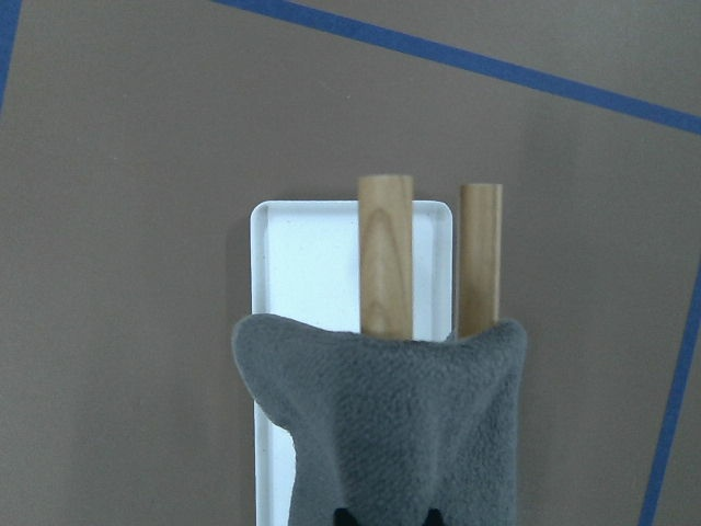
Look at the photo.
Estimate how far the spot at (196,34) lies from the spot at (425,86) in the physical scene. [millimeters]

130 mm

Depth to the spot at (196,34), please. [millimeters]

270 mm

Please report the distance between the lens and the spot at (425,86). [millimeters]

298 mm

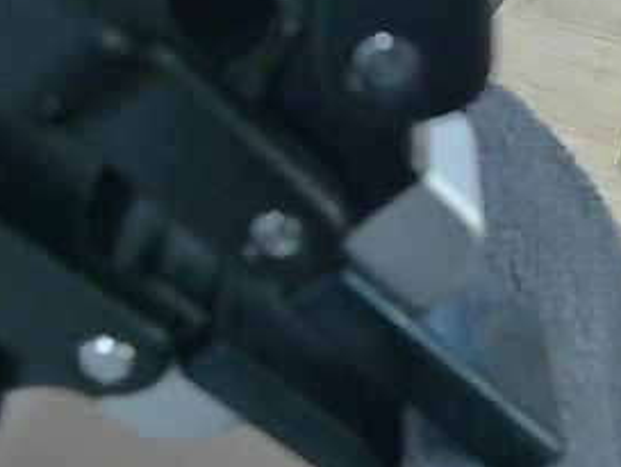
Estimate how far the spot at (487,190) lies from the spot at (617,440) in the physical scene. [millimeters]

37 mm

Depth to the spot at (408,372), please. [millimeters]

105 mm

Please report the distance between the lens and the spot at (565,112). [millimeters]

527 mm

